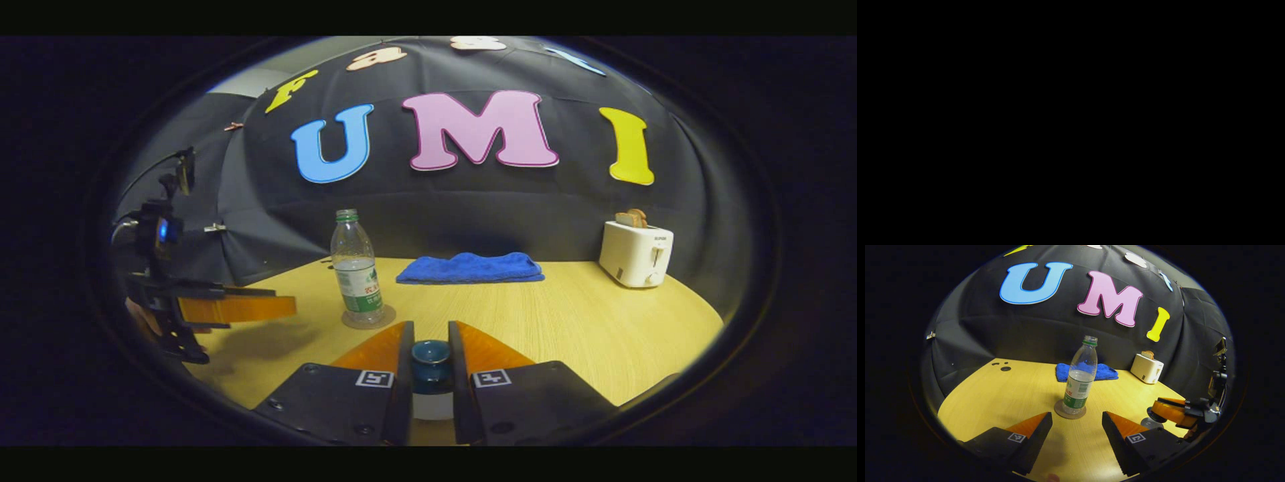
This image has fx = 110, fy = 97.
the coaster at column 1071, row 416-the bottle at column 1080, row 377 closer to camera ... the bottle
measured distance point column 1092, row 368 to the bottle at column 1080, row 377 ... 3.3 cm
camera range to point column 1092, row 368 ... 21.9 cm
